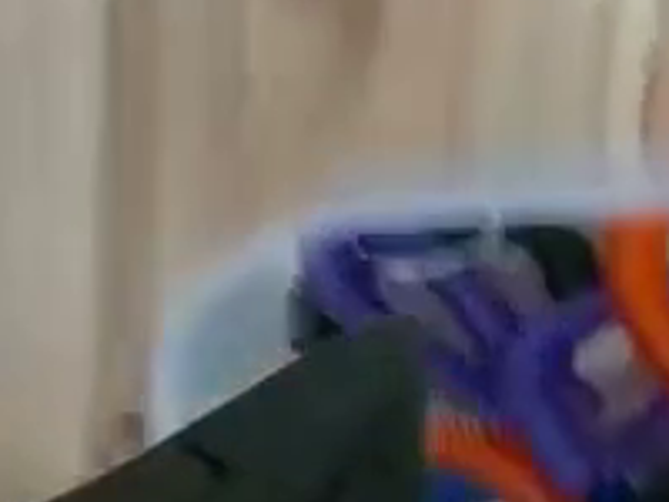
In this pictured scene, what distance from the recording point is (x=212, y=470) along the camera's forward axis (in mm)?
72

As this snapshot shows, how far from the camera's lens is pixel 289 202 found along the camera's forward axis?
0.716 ft

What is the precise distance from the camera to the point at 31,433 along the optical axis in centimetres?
22.8

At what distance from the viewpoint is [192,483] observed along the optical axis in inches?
2.77

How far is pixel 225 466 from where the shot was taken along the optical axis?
7.2 cm

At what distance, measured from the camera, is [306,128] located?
215 mm

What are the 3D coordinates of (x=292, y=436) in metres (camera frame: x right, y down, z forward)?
(-0.003, 0.013, 0.077)

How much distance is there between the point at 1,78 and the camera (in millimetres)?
213

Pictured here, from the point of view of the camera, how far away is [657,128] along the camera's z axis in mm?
215

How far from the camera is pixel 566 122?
0.215 metres
